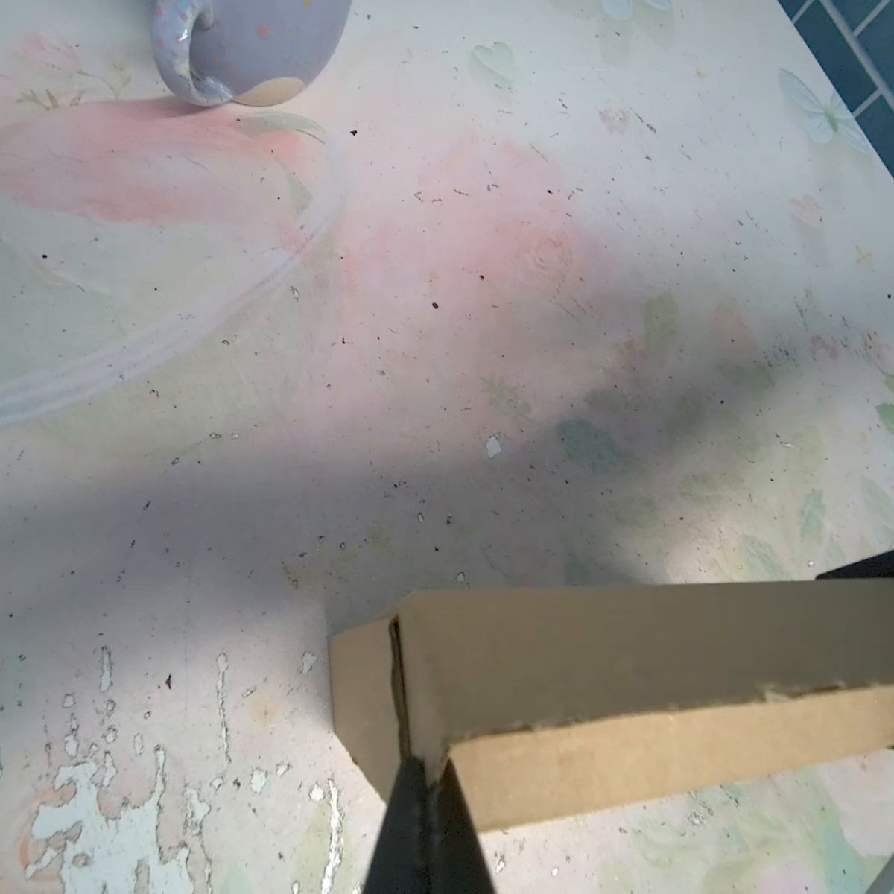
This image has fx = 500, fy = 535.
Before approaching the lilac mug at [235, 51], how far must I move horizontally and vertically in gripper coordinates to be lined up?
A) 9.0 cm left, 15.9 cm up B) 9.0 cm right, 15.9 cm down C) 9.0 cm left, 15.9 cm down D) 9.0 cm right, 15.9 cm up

A

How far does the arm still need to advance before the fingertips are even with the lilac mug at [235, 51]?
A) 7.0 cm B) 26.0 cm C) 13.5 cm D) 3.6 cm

B

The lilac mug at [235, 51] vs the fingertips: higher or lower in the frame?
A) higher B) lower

A

